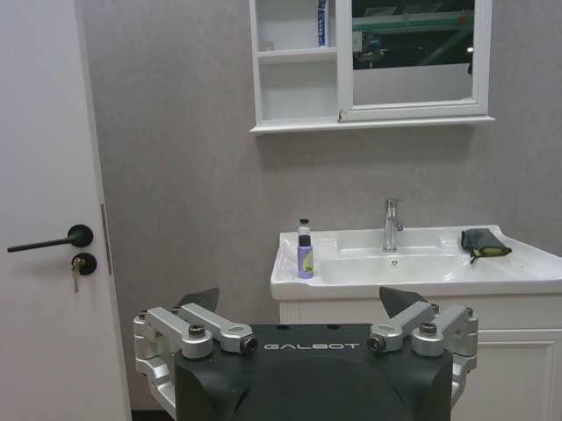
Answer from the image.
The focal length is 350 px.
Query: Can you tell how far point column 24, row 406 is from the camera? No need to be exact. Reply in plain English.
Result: About 82 cm.
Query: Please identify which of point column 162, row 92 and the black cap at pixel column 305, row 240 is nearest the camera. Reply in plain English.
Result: I'd say the black cap at pixel column 305, row 240.
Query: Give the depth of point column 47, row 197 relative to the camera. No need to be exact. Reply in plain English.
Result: I'd say 75 cm.
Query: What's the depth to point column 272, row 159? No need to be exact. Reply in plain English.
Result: 127 cm, roughly.
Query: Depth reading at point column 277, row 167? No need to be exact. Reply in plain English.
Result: Estimated at 127 cm.
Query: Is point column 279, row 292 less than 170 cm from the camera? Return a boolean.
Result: True
